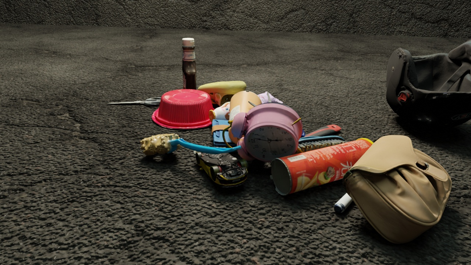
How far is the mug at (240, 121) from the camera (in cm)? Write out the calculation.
Edge pixels: (255, 93), (229, 136)
Real span across the view ≈ 11.5 cm
Span in pixels = √((255 − 229)² + (136 − 93)²) = 50 px
Focal length ≈ 340 px
Distance from the camera = focal length × real span ÷ span in pixels = 340 × 11.5 ÷ 50 = 78.2 cm
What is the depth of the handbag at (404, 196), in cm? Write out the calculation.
Edge pixels: (364, 153), (435, 224)
Real span across the view ≈ 16.7 cm
Span in pixels = √((435 − 364)² + (224 − 153)²) = 100 px
Distance from the camera = focal length × real span ÷ span in pixels = 340 × 16.7 ÷ 100 = 56.8 cm
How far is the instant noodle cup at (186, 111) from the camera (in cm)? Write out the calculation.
Edge pixels: (157, 109), (213, 108)
Real span across the view ≈ 15.7 cm
Span in pixels = √((213 − 157)² + (109 − 108)²) = 56 px
Distance from the camera = focal length × real span ÷ span in pixels = 340 × 15.7 ÷ 56 = 95.3 cm
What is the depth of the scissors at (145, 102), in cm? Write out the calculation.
Edge pixels: (108, 103), (159, 103)
Real span across the view ≈ 15.8 cm
Span in pixels = 159 − 108 = 51 px
Distance from the camera = focal length × real span ÷ span in pixels = 340 × 15.8 ÷ 51 = 105.3 cm
